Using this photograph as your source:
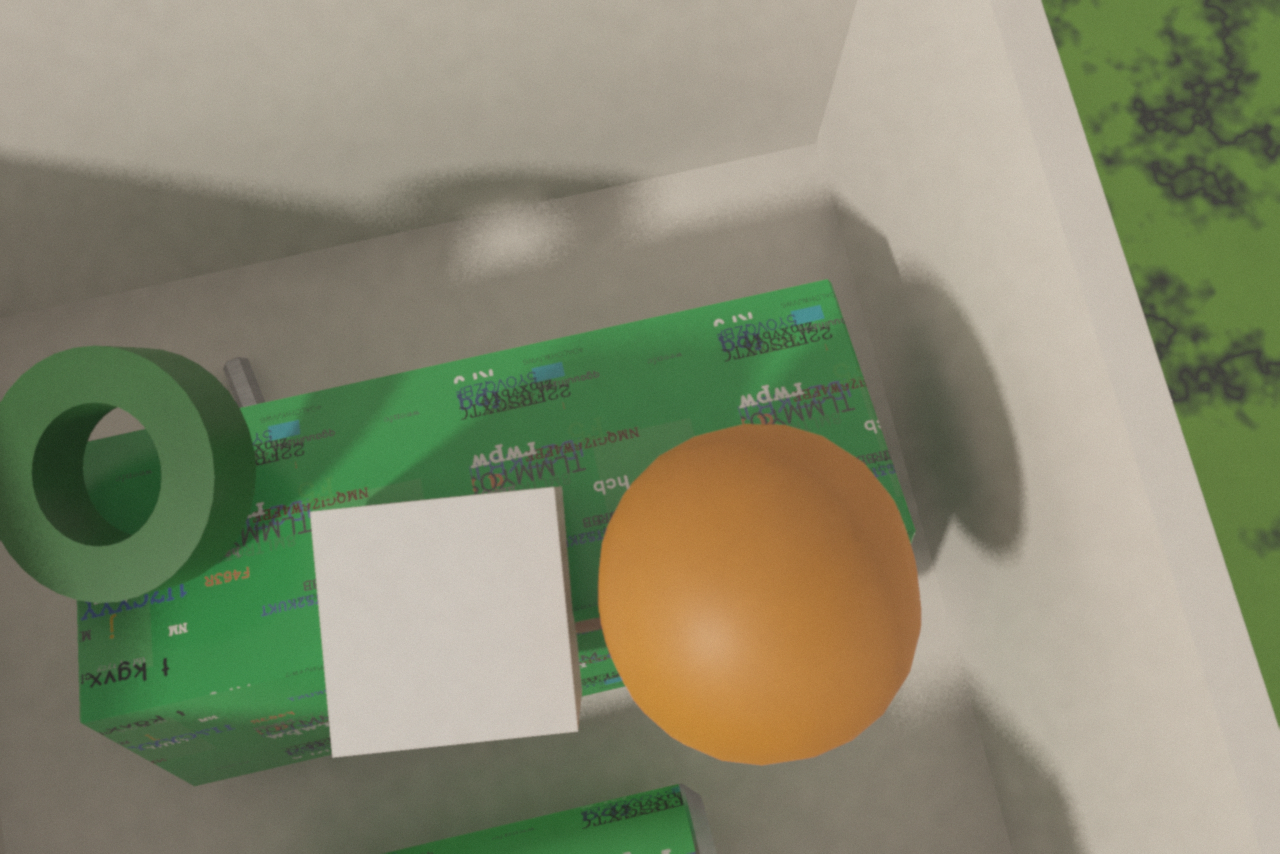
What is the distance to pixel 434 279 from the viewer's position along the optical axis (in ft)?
1.36

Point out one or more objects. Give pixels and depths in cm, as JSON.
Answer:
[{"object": "cube", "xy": [446, 621], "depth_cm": 26.7}]

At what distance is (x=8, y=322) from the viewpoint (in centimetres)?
41.4

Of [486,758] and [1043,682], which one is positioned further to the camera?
[486,758]

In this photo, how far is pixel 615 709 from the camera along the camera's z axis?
38.6cm

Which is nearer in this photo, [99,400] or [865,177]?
[99,400]

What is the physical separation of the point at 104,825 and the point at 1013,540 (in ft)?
0.87

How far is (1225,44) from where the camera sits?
0.44 metres

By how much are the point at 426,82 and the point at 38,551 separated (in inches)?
5.72

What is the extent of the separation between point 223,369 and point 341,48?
5.25 inches

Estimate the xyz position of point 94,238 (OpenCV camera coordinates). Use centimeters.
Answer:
(-15.5, -5.4, 37.5)

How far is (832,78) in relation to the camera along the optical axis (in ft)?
1.26

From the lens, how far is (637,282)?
0.42 m

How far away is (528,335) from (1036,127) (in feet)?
0.66

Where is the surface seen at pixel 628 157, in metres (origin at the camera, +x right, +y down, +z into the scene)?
(-0.004, -0.082, 0.404)

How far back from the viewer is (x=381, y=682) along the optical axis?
0.874 feet

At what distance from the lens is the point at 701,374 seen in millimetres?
330

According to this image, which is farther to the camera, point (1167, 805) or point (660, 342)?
point (660, 342)
